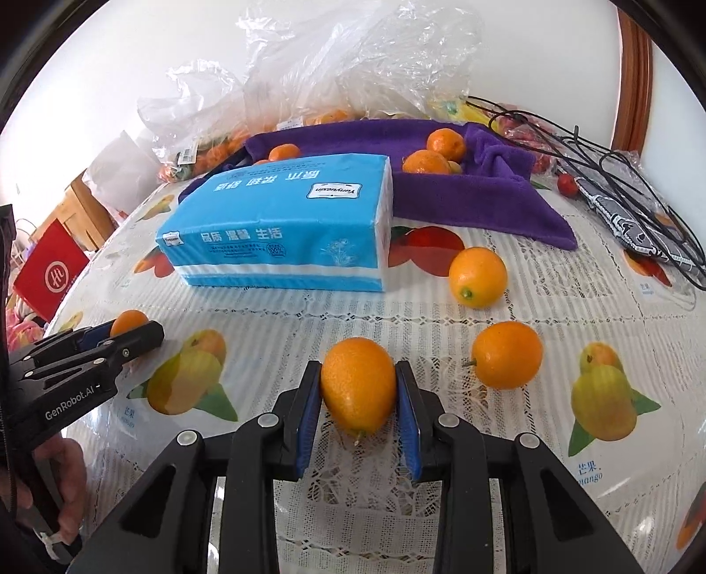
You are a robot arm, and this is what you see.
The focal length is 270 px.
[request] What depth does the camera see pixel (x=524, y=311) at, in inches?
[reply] about 5.5 inches
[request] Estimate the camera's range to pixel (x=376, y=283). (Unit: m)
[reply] about 0.153 meters
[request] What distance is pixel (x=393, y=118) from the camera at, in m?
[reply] about 0.322 meters
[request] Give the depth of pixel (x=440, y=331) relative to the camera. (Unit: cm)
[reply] about 14.0 centimeters
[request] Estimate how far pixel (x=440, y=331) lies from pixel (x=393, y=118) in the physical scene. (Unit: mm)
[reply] about 329 millimeters
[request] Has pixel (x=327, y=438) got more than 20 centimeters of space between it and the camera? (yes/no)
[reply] no
